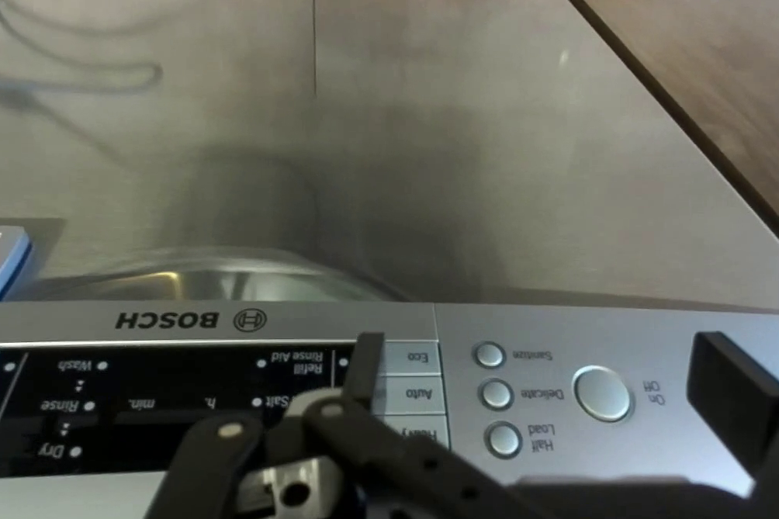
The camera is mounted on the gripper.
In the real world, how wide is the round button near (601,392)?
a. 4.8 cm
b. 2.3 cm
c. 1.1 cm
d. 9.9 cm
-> b.
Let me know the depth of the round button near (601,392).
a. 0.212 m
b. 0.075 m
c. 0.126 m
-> a.
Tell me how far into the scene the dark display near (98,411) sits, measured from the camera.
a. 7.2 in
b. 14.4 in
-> a.
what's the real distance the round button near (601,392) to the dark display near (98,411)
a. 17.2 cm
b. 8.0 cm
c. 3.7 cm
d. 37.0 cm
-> a.
